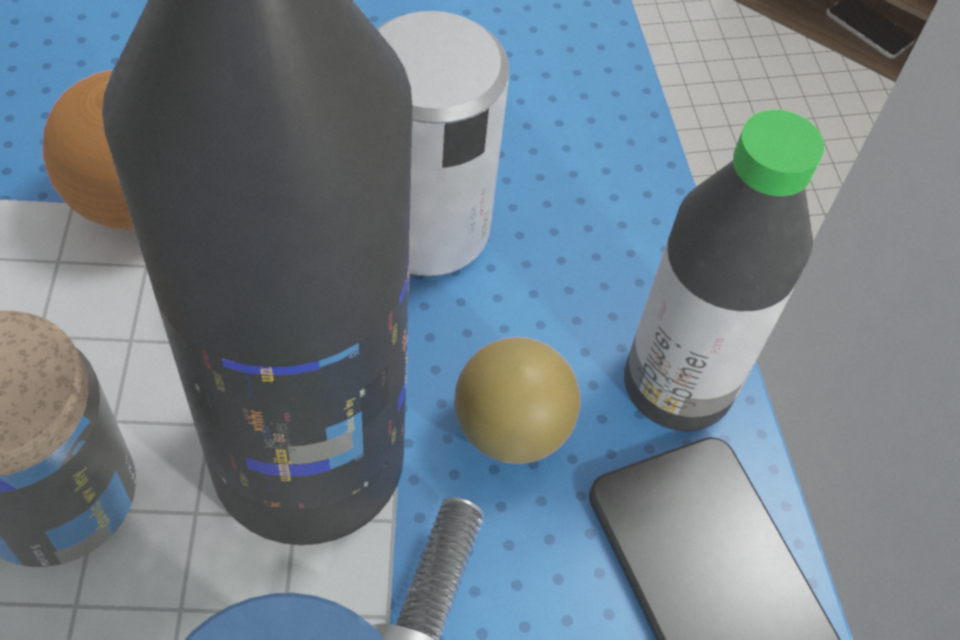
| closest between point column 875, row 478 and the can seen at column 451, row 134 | The can seen at column 451, row 134 |
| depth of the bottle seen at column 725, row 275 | 44.5 centimeters |
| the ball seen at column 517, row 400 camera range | 49.0 centimeters |
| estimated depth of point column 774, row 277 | 44.4 centimeters |
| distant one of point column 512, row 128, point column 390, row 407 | Point column 512, row 128 |
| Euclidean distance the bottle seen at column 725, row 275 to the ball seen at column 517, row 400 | 10.4 centimeters |
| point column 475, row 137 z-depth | 50.1 centimeters |
